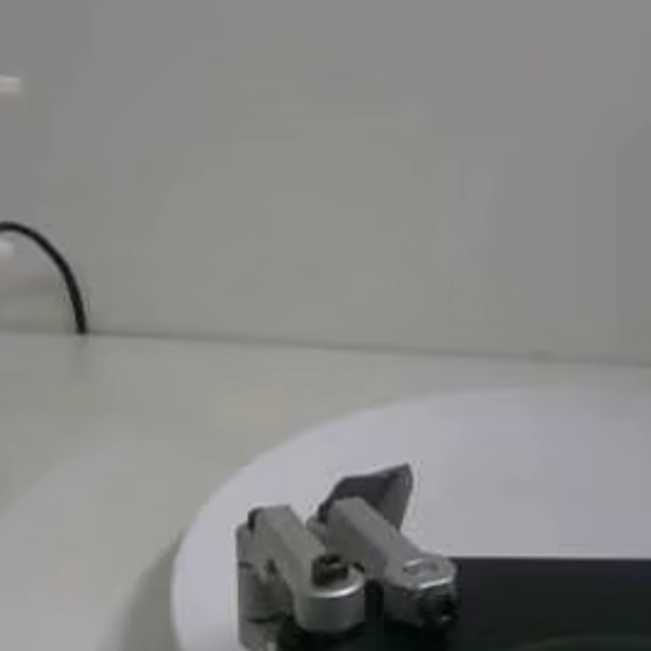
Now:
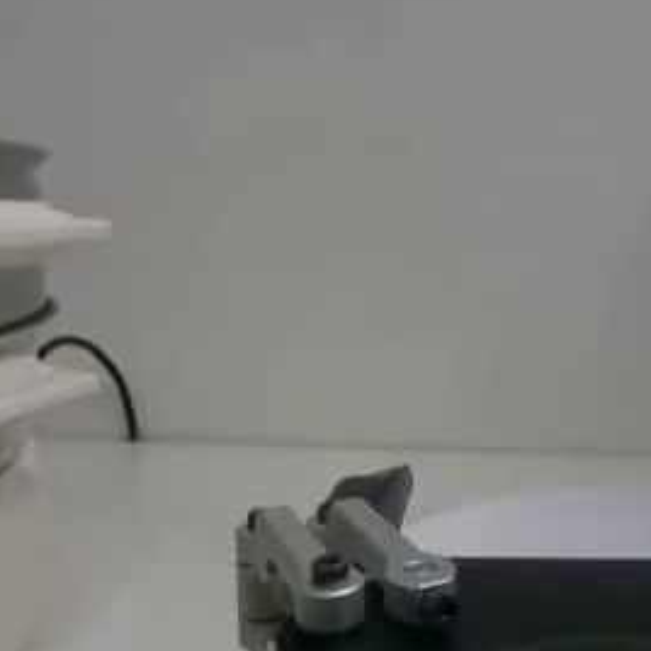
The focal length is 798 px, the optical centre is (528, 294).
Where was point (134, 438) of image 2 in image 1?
[83, 331]
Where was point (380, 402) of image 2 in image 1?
[335, 302]
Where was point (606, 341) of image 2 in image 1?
[566, 248]
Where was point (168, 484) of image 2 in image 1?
[114, 376]
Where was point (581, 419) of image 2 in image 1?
[539, 326]
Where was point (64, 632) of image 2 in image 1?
out of view
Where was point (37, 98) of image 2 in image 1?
out of view
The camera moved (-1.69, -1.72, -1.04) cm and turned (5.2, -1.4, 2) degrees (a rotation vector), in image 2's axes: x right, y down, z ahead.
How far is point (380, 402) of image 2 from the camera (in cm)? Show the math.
In image 1: (335, 302)
Lens distortion: small
With the camera's turn undone = (335, 302) rotated by (-5.2, 1.4, -2) degrees = (356, 381)
Disparity in x = 356 - 380 = -24 px
Pixels from centre = 356 - 528 = -172 px
Depth = (focal length · move right - pixels from centre · move ahead) / disparity = (798 · (-1.69) - (-172) · (-1.04)) / (-24) = (-1348.62 - 178.88) / (-24) = -1527.5 / (-24) = 63.6 cm
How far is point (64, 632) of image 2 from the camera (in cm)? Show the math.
In image 1: out of view, so can't triangulate
Depth by eye ≈ 36.3 cm
